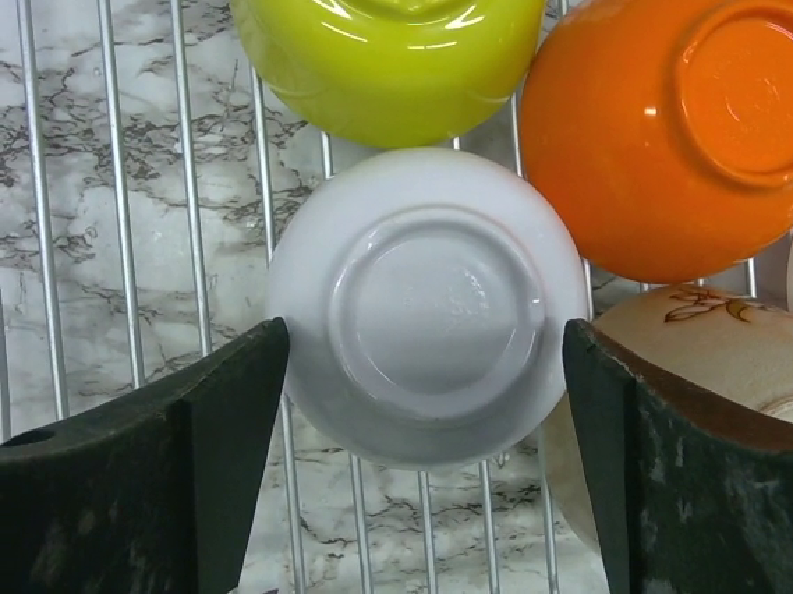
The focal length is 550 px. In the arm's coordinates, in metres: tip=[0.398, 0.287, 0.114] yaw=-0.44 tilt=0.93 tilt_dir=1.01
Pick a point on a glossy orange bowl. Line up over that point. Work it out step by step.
Glossy orange bowl: at (683, 105)
Where the gripper would land: (428, 334)
Gap right in the picture: about 0.073 m
Gap up in the picture: about 0.063 m
Picture right, in the arm's axes = (cos(yaw), sin(yaw)) = (cos(-0.44), sin(-0.44)) = (0.905, -0.426)
Picture up, in the arm's axes = (-sin(yaw), cos(yaw)) = (0.426, 0.905)
Move = gap right * picture right + gap up * picture up = 0.073 * (0.905, -0.426) + 0.063 * (0.426, 0.905) = (0.093, 0.026) m
New position = tip + move = (0.398, 0.287) + (0.093, 0.026) = (0.491, 0.313) m
Length of the move = sqrt(0.093^2 + 0.026^2) = 0.097 m
Lined up before the move (within 0.02 m)? 0.097 >= 0.02, so no
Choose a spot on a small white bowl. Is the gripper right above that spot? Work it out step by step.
Small white bowl: at (425, 287)
Where the gripper would land: (428, 334)
Gap right in the picture: about -0.001 m
Gap up in the picture: about 0.013 m
Picture right, in the arm's axes = (cos(yaw), sin(yaw)) = (cos(-0.44), sin(-0.44)) = (0.905, -0.426)
Picture up, in the arm's axes = (-sin(yaw), cos(yaw)) = (0.426, 0.905)
Move = gap right * picture right + gap up * picture up = -0.001 * (0.905, -0.426) + 0.013 * (0.426, 0.905) = (0.005, 0.012) m
New position = tip + move = (0.398, 0.287) + (0.005, 0.012) = (0.403, 0.299) m
Length of the move = sqrt(0.005^2 + 0.012^2) = 0.013 m
Lined up (within 0.02 m)? 0.013 < 0.02, so yes
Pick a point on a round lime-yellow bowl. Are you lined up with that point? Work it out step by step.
Round lime-yellow bowl: at (392, 32)
Where the gripper would land: (428, 334)
Gap right in the picture: about -0.009 m
Gap up in the picture: about 0.083 m
Picture right, in the arm's axes = (cos(yaw), sin(yaw)) = (cos(-0.44), sin(-0.44)) = (0.905, -0.426)
Picture up, in the arm's axes = (-sin(yaw), cos(yaw)) = (0.426, 0.905)
Move = gap right * picture right + gap up * picture up = -0.009 * (0.905, -0.426) + 0.083 * (0.426, 0.905) = (0.027, 0.079) m
New position = tip + move = (0.398, 0.287) + (0.027, 0.079) = (0.425, 0.366) m
Length of the move = sqrt(0.027^2 + 0.079^2) = 0.083 m
Lined up (within 0.02 m)? 0.083 >= 0.02, so no
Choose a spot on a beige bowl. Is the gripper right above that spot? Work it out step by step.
Beige bowl: at (739, 346)
Where the gripper would land: (428, 334)
Gap right in the picture: about 0.096 m
Gap up in the picture: about -0.007 m
Picture right, in the arm's axes = (cos(yaw), sin(yaw)) = (cos(-0.44), sin(-0.44)) = (0.905, -0.426)
Picture up, in the arm's axes = (-sin(yaw), cos(yaw)) = (0.426, 0.905)
Move = gap right * picture right + gap up * picture up = 0.096 * (0.905, -0.426) + (-0.007) * (0.426, 0.905) = (0.084, -0.047) m
New position = tip + move = (0.398, 0.287) + (0.084, -0.047) = (0.482, 0.240) m
Length of the move = sqrt(0.084^2 + (-0.047)^2) = 0.096 m
Lined up (within 0.02 m)? 0.096 >= 0.02, so no
